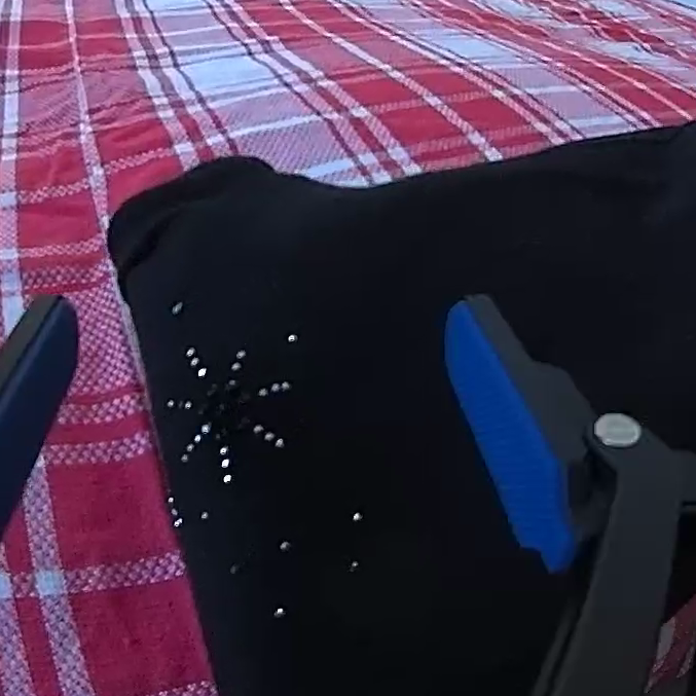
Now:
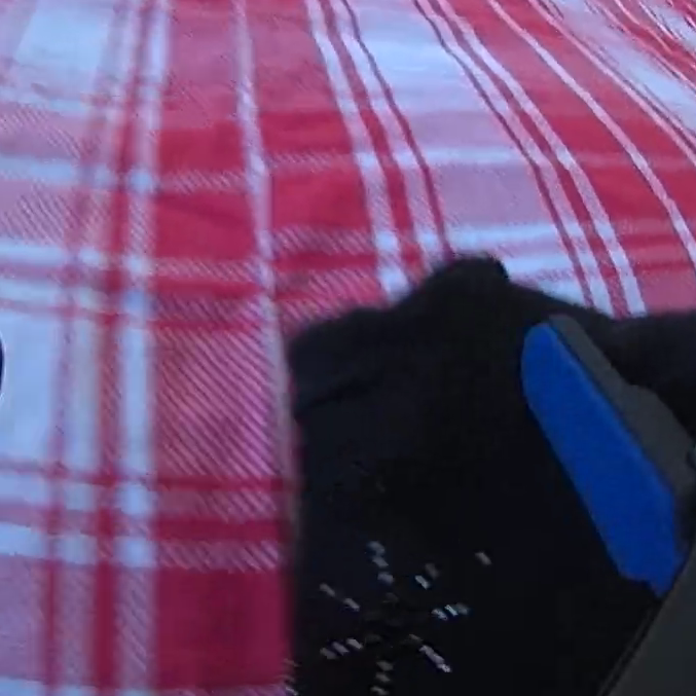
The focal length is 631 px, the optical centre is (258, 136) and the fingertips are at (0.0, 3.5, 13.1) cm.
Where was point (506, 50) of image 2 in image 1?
[311, 49]
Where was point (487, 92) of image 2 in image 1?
[290, 81]
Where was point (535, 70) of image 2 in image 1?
[338, 58]
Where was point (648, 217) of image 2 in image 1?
[441, 138]
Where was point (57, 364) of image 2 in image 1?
out of view
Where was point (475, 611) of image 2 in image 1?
[297, 387]
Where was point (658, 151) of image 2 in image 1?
[455, 91]
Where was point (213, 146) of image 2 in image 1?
[61, 165]
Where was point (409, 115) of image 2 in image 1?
[220, 110]
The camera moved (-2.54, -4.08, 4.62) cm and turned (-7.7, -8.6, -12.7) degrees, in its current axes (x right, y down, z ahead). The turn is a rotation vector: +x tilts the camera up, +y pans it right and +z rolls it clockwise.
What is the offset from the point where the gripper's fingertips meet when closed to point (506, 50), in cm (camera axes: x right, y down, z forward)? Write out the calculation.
Same point in image 1: (311, 49)
Lens distortion: too large to triangulate
Depth ≈ 29.8 cm
Right of the camera ≈ 12.4 cm
Down from the camera ≈ -4.3 cm
From the fingertips = (right, down, depth) - fingertips = (12.4, -4.3, 29.8) - (0.0, 3.5, 13.1) = (12.4, -7.8, 16.7) cm
Would the fingertips close on that exact spot? no
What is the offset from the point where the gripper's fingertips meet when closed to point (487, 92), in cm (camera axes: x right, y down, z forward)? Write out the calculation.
Same point in image 1: (290, 81)
Lens distortion: small
With the camera's turn undone = (290, 81) rotated by (7.7, 8.6, 12.7) degrees = (409, 12)
Shift in y = 12 - 92 = -80 px
Pixels from centre = 12 - 136 = -124 px
Depth = (focal length * move down - pixels from centre * move ahead) / shift = (631 * (-4.08) - (-124) * 4.62) / (-80) = (-2574.48 - (-572.88)) / (-80) = -2001.6 / (-80) = 25.0 cm
Right of the camera ≈ 9.5 cm
Down from the camera ≈ -1.9 cm
From the fingertips = (right, down, depth) - fingertips = (9.5, -1.9, 25.0) - (0.0, 3.5, 13.1) = (9.5, -5.4, 11.9) cm
Would the fingertips close on that exact spot? no
